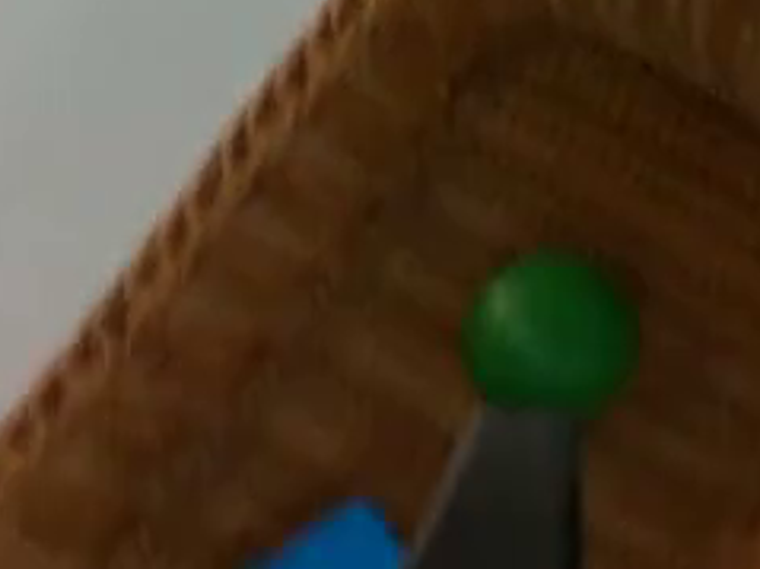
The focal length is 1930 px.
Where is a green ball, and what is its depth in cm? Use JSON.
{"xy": [548, 335], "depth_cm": 47.2}
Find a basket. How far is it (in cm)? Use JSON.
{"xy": [570, 55], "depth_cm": 54.5}
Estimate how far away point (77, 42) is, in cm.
55.6
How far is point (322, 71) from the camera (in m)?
0.48
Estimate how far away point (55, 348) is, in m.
0.52
